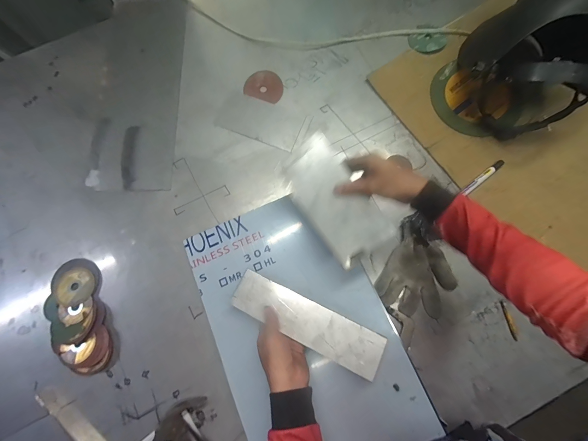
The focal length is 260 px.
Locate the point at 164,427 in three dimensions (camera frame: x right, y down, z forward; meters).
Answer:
(-0.232, 0.371, 0.469)

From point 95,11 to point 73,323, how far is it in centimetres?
118.7

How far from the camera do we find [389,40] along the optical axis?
2.178ft

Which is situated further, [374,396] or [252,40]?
[252,40]

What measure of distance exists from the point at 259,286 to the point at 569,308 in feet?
1.39

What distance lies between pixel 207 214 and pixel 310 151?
274 mm

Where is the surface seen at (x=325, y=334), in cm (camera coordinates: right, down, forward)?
(5.4, 19.4, 44.6)

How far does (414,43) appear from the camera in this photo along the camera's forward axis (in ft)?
2.15

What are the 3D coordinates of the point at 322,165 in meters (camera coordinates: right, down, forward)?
(0.048, -0.094, 0.451)

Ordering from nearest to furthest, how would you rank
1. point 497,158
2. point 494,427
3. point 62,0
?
point 494,427
point 497,158
point 62,0

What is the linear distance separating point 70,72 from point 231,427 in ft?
2.91

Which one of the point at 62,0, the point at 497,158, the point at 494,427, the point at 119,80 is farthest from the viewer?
the point at 62,0

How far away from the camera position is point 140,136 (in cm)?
61.5

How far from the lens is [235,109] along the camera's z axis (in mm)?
625

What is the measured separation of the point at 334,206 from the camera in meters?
0.45

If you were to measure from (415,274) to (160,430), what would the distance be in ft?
1.82

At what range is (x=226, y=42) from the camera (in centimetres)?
66.9

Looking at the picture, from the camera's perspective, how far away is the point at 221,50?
26.09 inches

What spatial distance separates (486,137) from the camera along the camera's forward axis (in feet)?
1.94

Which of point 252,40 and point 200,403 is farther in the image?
point 252,40

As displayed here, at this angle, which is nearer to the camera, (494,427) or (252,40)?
(494,427)

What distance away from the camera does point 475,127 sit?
600 mm

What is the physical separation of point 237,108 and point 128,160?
0.28 metres
